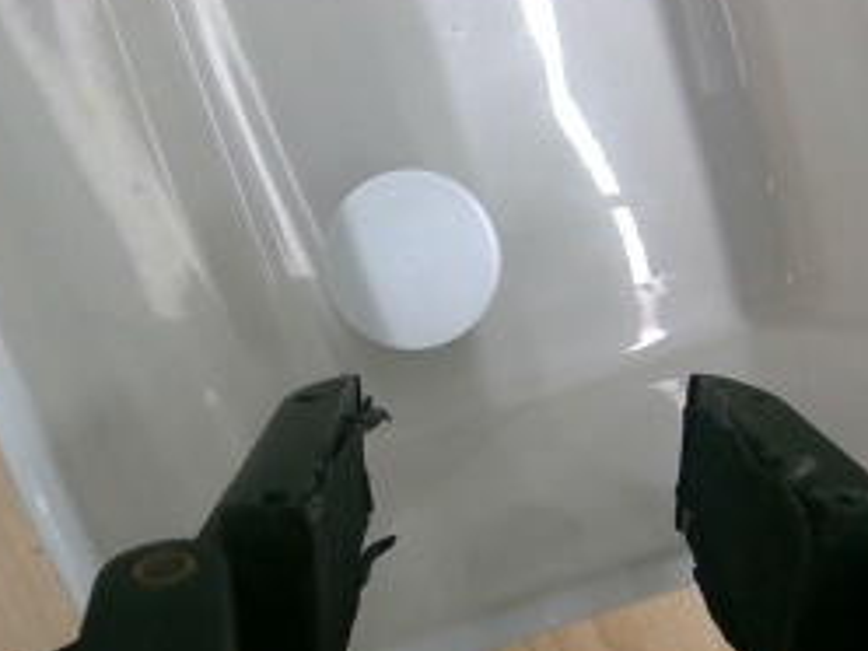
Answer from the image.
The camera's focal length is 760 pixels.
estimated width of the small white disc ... 1.6 inches
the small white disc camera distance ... 6.8 inches
